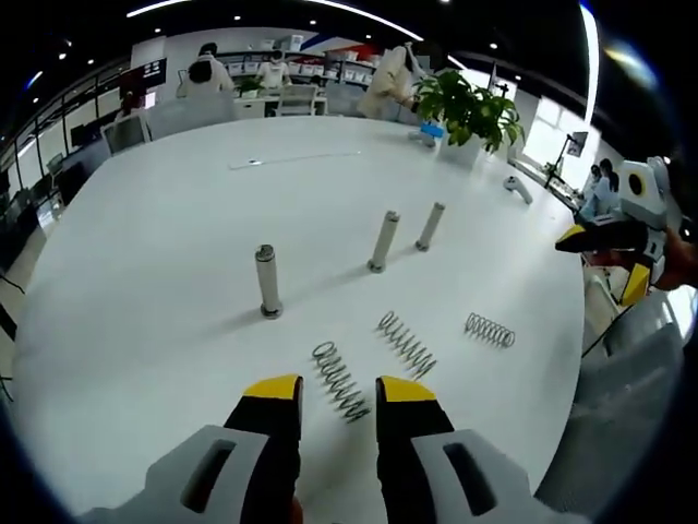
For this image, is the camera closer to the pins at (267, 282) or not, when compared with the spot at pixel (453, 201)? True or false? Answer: True.
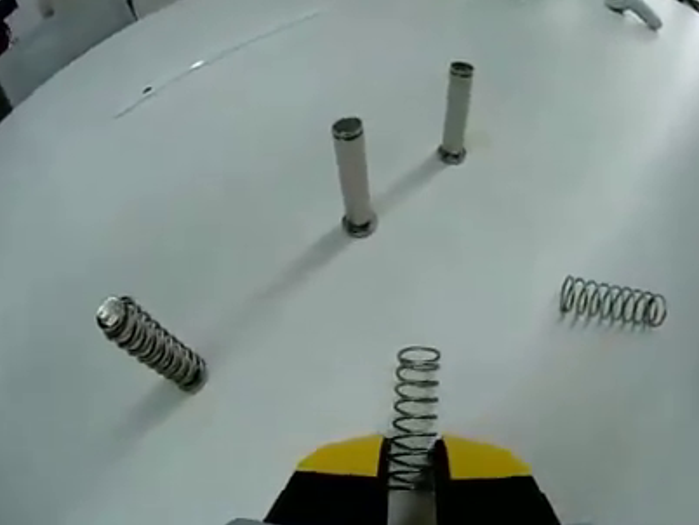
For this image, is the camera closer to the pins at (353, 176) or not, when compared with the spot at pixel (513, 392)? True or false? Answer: False.
